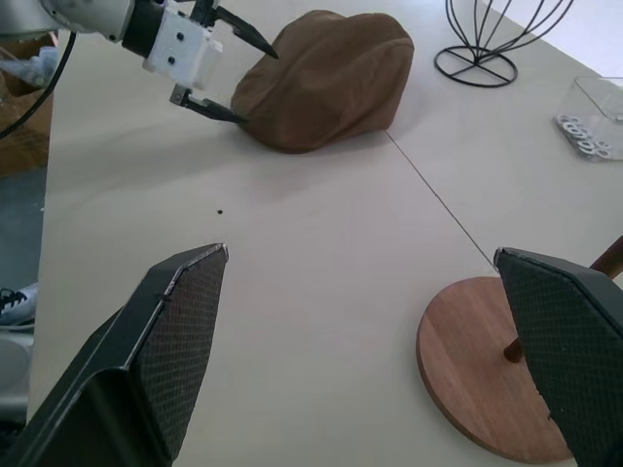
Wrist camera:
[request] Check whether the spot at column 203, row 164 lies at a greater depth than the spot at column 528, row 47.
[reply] nope
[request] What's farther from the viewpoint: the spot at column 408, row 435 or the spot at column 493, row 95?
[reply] the spot at column 493, row 95
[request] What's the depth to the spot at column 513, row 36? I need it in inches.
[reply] 27.3 inches
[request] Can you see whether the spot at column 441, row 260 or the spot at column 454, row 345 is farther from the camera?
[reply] the spot at column 441, row 260
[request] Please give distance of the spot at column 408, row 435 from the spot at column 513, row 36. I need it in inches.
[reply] 28.5 inches
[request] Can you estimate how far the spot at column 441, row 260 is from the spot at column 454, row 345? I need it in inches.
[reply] 3.6 inches
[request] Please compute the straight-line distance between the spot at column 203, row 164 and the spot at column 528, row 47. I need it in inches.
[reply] 23.8 inches
